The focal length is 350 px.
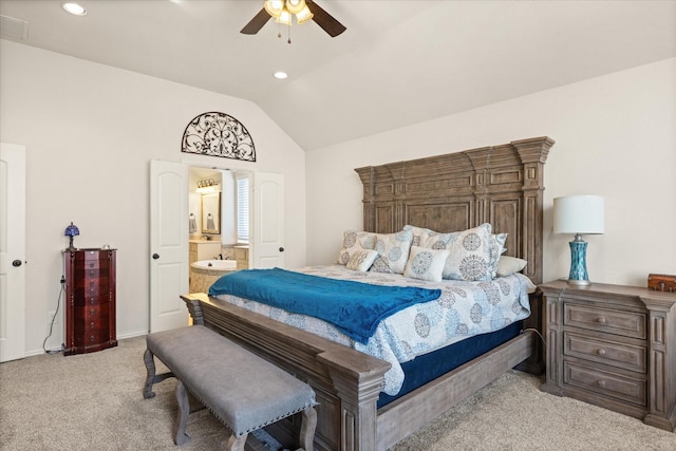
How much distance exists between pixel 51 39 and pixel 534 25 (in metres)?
4.35

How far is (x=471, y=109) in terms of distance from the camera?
3.69 m

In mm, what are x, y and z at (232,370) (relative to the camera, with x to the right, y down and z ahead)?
(-531, 731, 1772)

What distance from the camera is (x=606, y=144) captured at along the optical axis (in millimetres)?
2836

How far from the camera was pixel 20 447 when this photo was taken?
6.46 ft

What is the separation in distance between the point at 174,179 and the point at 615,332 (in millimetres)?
4518

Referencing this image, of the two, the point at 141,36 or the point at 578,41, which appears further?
the point at 141,36

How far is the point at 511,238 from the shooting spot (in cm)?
331

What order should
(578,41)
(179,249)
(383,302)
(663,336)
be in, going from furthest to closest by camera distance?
1. (179,249)
2. (578,41)
3. (663,336)
4. (383,302)

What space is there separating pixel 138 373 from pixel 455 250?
2.90 metres

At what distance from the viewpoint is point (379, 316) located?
5.67 ft

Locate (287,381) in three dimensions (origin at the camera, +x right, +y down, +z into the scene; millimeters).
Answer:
(-239, 746, 1676)

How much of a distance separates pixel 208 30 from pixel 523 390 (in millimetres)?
4077

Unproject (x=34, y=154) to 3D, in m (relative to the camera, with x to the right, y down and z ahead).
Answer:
(-3.03, -0.71, 3.51)

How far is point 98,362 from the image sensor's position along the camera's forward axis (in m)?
3.24

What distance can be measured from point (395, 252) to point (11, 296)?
12.1 feet

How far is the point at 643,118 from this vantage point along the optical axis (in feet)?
8.75

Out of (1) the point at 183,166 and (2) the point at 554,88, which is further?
(1) the point at 183,166

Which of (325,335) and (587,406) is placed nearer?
(325,335)

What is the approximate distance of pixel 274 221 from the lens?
17.3 ft

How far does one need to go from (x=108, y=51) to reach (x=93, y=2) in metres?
0.86

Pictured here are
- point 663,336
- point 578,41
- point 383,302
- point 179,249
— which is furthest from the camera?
point 179,249

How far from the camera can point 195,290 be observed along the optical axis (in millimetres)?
5941
